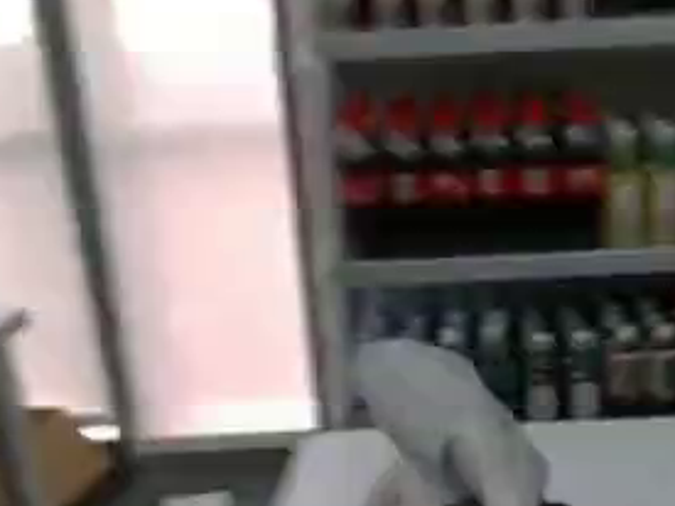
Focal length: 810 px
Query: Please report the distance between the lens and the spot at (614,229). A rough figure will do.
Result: 1.3 m or so.
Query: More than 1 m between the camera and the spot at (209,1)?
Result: yep
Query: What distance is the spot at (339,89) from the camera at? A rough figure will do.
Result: I'd estimate 1.6 m.
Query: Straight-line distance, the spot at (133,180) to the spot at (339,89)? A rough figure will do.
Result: I'd say 0.7 m.
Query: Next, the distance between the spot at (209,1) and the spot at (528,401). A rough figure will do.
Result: Best guess: 1.2 m.
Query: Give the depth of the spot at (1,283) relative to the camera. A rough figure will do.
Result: Its depth is about 2.1 m.
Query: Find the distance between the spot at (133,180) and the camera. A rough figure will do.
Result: Estimated at 2.0 m.
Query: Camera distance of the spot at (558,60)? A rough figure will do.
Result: The depth is 1.5 m.
